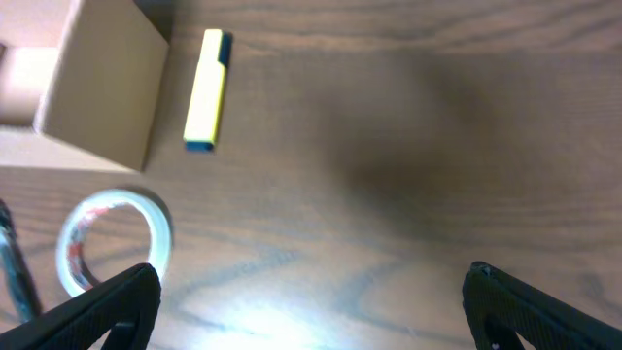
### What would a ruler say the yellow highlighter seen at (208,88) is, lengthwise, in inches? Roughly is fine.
4 inches

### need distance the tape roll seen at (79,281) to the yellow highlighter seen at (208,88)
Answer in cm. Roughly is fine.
19 centimetres

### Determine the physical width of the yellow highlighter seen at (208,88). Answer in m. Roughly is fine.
0.03 metres

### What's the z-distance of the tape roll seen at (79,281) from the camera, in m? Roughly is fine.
0.26 metres

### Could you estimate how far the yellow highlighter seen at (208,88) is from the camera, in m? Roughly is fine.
0.27 metres

